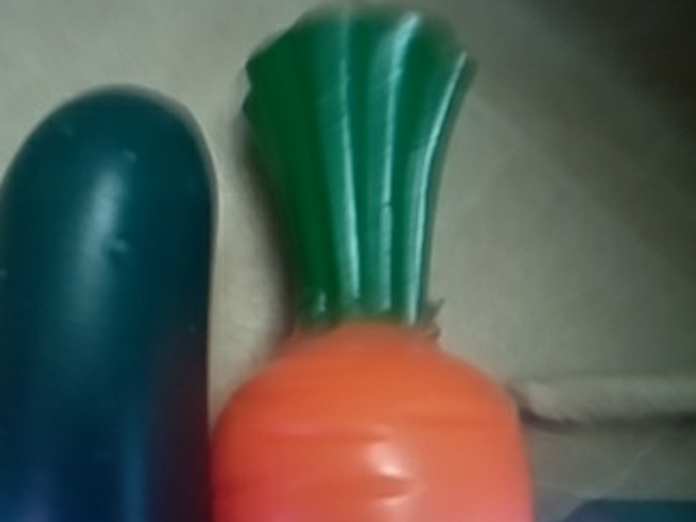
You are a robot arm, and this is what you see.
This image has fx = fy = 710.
How far is the spot at pixel (636, 266) from me, looking through this camera? -> About 96 mm
Tell me the distance from the viewpoint to the spot at pixel (1, 113). -> About 78 mm
Camera distance of the spot at pixel (276, 104)? -> About 79 mm
Say the depth of the spot at pixel (235, 307). -> About 81 mm
Judge whether the spot at pixel (257, 203) lies more than 40 mm away from the camera. Yes or no? -> Yes
does the spot at pixel (386, 173) exceed 57 mm in distance from the camera
Yes or no? -> Yes
Please verify whether the lens is less than 30 mm from the spot at pixel (14, 434). Yes or no? -> No
